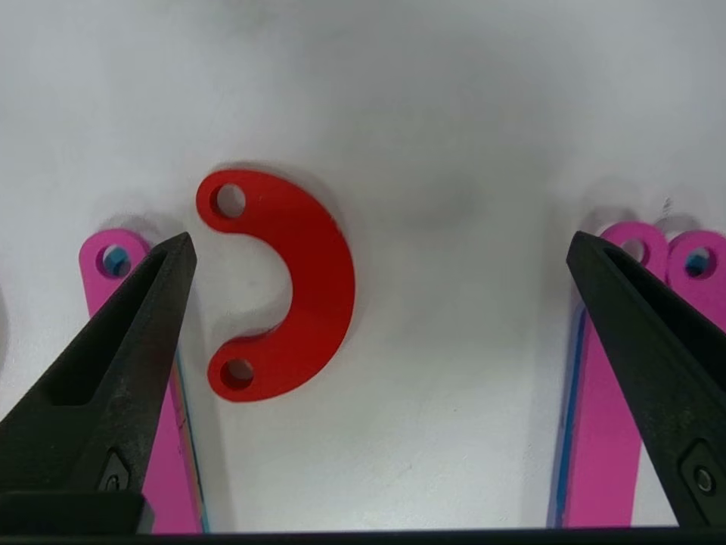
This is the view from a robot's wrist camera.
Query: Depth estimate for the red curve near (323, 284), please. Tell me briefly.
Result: It's about 140 mm away.
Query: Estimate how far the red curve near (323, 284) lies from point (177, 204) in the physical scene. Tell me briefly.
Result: Best guess: 49 mm.
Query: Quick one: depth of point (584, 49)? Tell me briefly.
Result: Somewhere near 140 mm.
